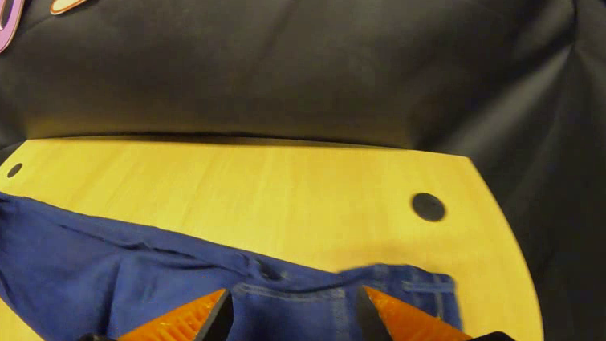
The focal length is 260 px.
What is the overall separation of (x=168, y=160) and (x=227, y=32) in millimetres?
244

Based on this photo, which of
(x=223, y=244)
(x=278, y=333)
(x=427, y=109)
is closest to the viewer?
(x=278, y=333)

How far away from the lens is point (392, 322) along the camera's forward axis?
0.315 feet

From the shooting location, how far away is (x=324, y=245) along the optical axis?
0.274 metres

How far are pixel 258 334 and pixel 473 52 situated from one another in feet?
1.584

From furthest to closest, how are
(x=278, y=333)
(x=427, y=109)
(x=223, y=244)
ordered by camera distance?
(x=427, y=109)
(x=223, y=244)
(x=278, y=333)

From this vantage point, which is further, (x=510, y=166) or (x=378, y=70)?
(x=510, y=166)

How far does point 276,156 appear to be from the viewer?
40.3 cm

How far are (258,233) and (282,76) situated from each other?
0.785 feet

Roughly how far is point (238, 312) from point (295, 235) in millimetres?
125

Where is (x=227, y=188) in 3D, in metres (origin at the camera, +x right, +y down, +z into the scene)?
(-0.103, 0.027, 0.339)

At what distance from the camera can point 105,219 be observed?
0.260 m

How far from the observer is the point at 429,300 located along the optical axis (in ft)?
0.630

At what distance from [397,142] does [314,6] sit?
290 mm

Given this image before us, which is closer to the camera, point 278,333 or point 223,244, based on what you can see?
point 278,333

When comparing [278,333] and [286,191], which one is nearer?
[278,333]

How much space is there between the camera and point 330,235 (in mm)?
286

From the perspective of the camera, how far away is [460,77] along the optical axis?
13.02 inches

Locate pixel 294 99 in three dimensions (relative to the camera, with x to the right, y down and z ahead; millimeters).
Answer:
(-12, -119, 368)

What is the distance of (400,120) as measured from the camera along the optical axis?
39.8cm

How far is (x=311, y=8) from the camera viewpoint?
26.7 cm

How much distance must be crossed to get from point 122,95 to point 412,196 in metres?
0.495

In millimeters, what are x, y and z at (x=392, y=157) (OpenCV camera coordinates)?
(153, -26, 418)
